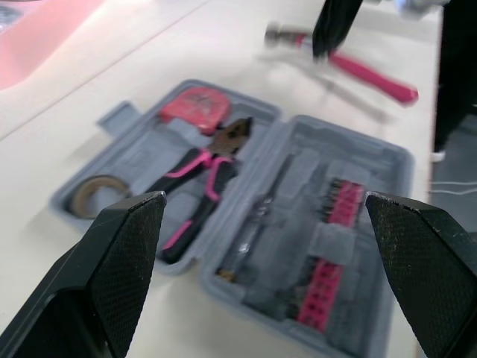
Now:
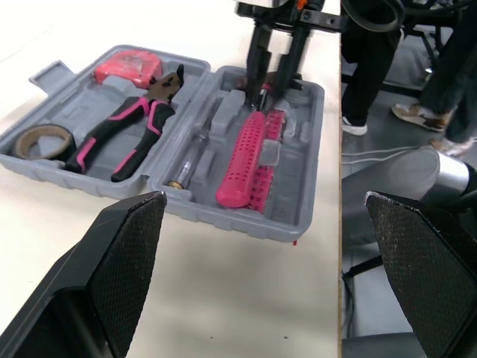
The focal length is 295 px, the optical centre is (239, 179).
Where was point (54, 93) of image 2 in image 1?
[118, 137]
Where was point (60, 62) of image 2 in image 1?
[129, 102]
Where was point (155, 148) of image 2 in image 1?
[211, 222]
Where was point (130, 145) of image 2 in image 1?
[186, 212]
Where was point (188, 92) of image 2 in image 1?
[256, 146]
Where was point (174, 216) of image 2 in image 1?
[222, 313]
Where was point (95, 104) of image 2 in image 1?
[156, 151]
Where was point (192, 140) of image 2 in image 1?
[253, 213]
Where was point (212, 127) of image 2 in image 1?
[278, 198]
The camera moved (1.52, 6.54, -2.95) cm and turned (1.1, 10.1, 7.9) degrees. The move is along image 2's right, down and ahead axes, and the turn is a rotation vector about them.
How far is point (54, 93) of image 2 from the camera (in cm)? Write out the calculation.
Same point in image 1: (118, 137)
Lens distortion: small
Without the rotation = (118, 137) rotated by (-1.1, -10.1, -7.9) degrees = (47, 161)
Disparity in y = 161 − 93 = 68 px
Pixels from centre = 161 − 179 = -18 px
Depth = (focal length × move down − pixels from centre × move ahead) ÷ disparity = (295 × 6.54 − (-18) × (-2.95)) ÷ 68 = (1929.3 − 53.1) ÷ 68 = 1876.2 ÷ 68 = 27.6 cm
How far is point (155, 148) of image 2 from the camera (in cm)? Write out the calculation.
Same point in image 1: (211, 222)
Lens distortion: small
Without the rotation = (211, 222) rotated by (-1.1, -10.1, -7.9) degrees = (164, 236)
Disparity in y = 236 − 148 = 88 px
Pixels from centre = 236 − 179 = 57 px
Depth = (focal length × move down − pixels from centre × move ahead) ÷ disparity = (295 × 6.54 − 57 × (-2.95)) ÷ 88 = (1929.3 − (-168.15)) ÷ 88 = 2097.45 ÷ 88 = 23.8 cm
